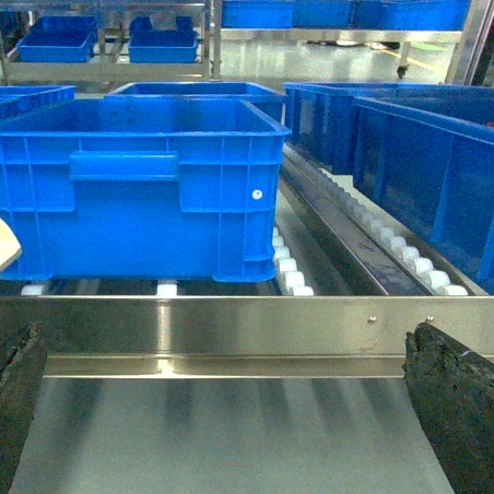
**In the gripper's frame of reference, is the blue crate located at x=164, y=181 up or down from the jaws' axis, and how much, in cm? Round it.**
The gripper should go 10 cm down.

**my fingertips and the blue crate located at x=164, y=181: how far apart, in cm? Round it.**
Around 35 cm, I'd say.

